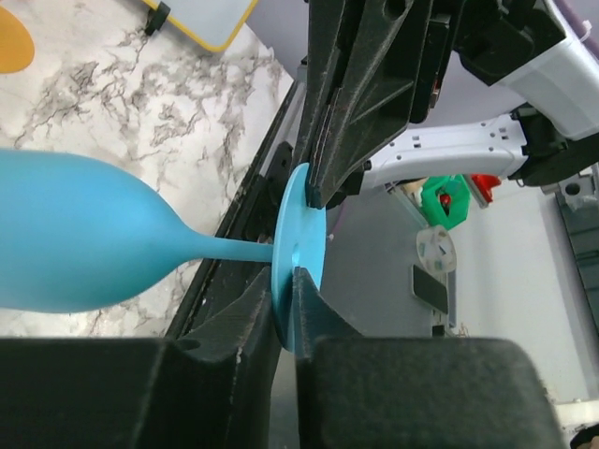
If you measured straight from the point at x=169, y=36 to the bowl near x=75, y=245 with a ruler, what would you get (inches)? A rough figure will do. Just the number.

17

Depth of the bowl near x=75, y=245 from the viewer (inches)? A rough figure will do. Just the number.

5

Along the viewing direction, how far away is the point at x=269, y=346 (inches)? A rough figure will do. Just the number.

4

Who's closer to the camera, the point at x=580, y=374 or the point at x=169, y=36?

point at x=169, y=36

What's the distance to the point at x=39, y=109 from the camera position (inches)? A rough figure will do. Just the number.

13

